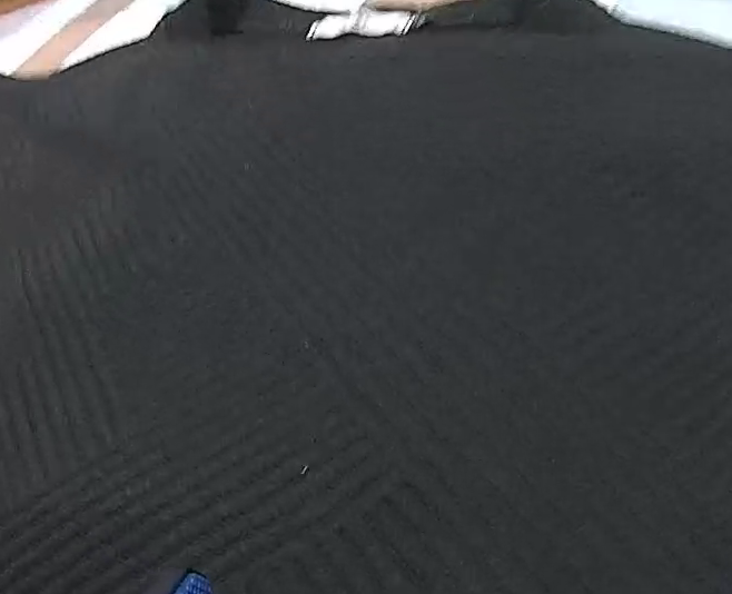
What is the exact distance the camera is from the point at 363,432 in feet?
0.544

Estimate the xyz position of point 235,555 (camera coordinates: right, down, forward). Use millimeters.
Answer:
(-32, 59, 150)

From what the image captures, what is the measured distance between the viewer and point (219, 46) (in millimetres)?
350

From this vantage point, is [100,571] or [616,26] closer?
[100,571]

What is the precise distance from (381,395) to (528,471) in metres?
0.043

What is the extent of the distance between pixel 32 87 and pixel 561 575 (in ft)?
1.332

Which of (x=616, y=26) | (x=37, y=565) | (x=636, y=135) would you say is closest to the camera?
(x=37, y=565)

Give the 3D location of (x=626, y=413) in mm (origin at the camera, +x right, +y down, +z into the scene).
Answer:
(62, 27, 153)

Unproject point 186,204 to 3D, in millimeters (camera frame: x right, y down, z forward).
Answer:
(-68, -36, 248)

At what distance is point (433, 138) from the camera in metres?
0.242

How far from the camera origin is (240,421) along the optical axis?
0.577 feet

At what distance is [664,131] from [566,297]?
0.300ft

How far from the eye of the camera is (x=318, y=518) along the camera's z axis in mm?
153

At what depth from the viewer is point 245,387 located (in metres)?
0.183

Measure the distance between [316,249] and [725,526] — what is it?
0.143m

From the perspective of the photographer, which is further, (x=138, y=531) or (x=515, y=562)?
(x=138, y=531)

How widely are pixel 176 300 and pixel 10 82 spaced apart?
285mm

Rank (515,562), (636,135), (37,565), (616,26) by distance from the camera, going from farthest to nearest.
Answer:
(616,26), (636,135), (37,565), (515,562)

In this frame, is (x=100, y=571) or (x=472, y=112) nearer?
(x=100, y=571)

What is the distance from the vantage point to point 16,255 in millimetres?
254

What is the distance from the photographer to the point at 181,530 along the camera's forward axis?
0.158m

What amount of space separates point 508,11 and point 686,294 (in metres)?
0.206

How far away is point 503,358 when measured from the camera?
0.171m
